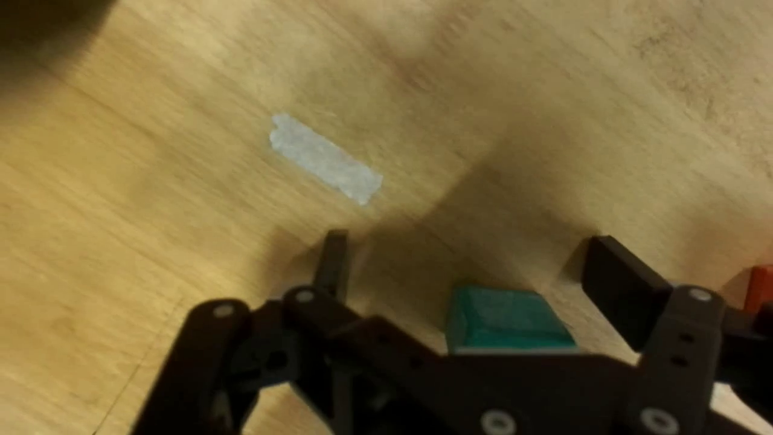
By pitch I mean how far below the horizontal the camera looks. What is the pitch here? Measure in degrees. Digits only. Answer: 74
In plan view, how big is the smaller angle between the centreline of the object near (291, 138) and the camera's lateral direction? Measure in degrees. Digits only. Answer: 33
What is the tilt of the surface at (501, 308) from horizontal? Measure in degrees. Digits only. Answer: 87
